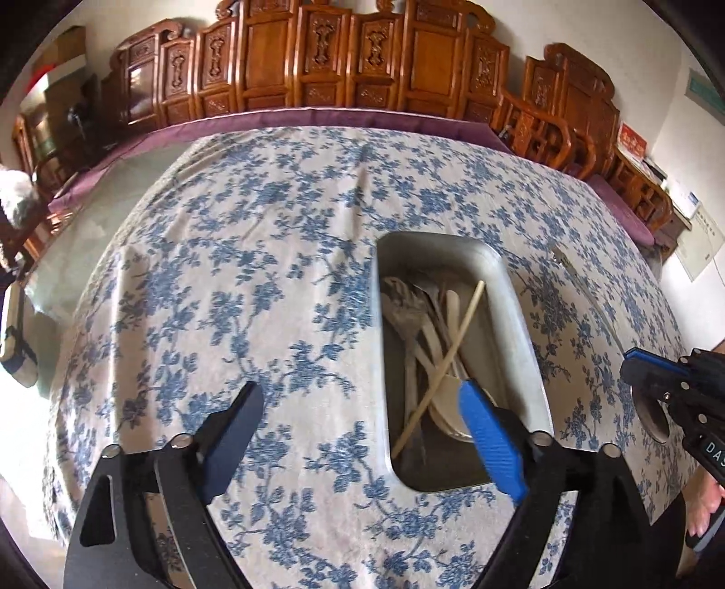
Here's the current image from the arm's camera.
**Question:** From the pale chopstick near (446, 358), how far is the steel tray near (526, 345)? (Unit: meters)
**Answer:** That's roughly 0.07 m.

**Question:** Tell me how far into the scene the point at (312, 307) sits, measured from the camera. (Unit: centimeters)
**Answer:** Approximately 25 cm.

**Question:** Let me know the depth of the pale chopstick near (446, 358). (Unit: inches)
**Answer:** Somewhere near 9 in.

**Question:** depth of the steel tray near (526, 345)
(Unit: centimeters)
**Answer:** Roughly 19 cm.

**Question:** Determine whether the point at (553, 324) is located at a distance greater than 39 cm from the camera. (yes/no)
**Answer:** no

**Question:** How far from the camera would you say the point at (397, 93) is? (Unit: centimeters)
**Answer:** Roughly 91 cm from the viewpoint.

